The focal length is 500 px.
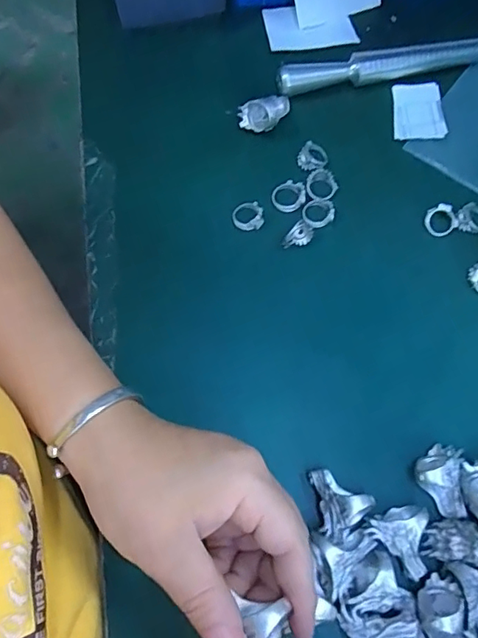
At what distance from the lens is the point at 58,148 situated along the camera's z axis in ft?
4.140

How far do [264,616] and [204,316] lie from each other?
0.185 meters

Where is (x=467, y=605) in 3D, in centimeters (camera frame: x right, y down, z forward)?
(11.6, 14.6, 25.5)

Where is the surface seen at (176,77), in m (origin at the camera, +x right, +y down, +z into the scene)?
(-0.050, -0.194, 0.399)

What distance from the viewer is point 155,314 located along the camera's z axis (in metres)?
0.337

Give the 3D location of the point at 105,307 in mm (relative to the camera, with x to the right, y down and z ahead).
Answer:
(-89, -8, 335)

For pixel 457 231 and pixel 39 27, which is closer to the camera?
pixel 457 231

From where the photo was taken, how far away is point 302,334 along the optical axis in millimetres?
333

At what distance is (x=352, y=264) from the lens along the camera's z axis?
347 mm

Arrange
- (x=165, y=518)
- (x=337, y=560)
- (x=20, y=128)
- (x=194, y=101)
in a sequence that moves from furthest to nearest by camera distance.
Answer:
(x=20, y=128) > (x=194, y=101) > (x=337, y=560) > (x=165, y=518)

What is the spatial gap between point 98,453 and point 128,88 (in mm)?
305

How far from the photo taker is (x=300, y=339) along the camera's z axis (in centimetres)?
33.3

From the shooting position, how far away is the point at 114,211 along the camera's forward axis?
0.360 m

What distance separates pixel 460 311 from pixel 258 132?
19.5 cm

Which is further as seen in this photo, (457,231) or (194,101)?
(194,101)

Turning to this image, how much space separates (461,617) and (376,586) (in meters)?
0.043

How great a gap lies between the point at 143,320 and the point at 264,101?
0.184 metres

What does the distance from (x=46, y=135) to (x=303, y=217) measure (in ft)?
3.774

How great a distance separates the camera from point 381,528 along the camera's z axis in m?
0.275

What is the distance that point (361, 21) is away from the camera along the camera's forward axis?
1.373 ft

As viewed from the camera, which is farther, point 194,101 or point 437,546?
point 194,101

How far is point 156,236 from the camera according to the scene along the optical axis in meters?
0.358

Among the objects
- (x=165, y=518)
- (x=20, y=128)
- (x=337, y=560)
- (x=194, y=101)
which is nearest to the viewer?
(x=165, y=518)
